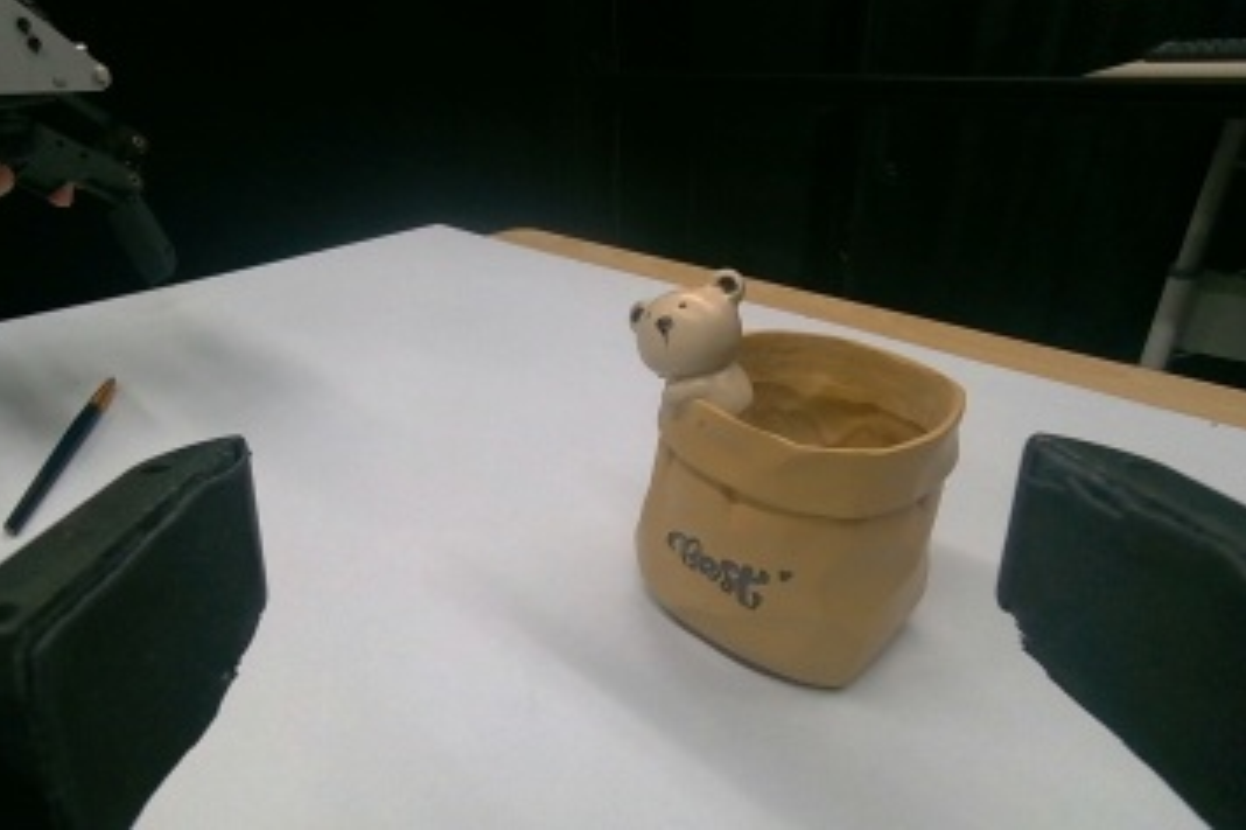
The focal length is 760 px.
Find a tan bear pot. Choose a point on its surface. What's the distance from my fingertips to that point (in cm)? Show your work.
Where the fingertips would meet: at (618, 468), depth ≈ 11.2 cm
Tan bear pot: at (799, 499), depth ≈ 18.1 cm
Forward = object depth − fingertip depth = 18.1 − 11.2 = 6.9 cm
Right of the fingertips ≈ 4.9 cm
Down from the fingertips ≈ 1.2 cm
Total distance = √(forward² + right² + down²) = √(6.9² + 4.9² + 1.2²) = 8.5 cm
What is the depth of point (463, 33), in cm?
118.7
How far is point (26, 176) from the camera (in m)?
0.350
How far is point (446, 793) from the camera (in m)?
0.183
